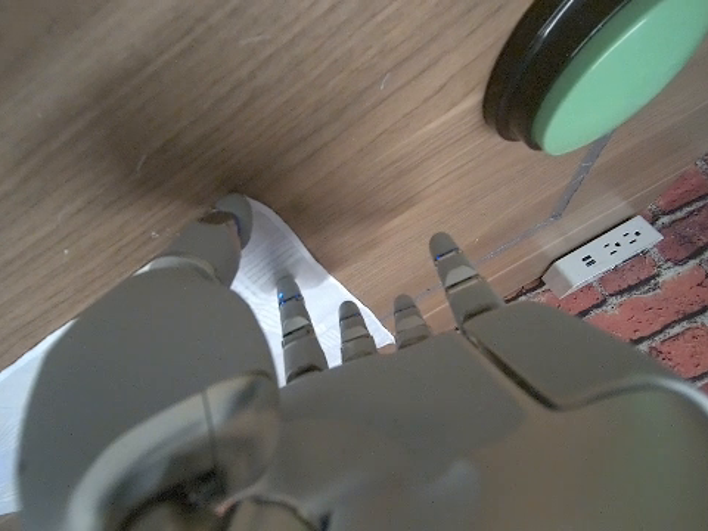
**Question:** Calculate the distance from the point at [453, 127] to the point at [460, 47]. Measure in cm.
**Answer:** 4.1 cm.

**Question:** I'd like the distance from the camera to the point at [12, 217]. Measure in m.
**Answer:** 0.098 m.

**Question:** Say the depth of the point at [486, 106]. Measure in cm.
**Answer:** 17.9 cm.

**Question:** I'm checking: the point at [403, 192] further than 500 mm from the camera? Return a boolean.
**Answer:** False

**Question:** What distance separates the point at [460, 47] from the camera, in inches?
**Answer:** 5.7 in.

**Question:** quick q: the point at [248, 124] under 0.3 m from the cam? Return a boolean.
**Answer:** True

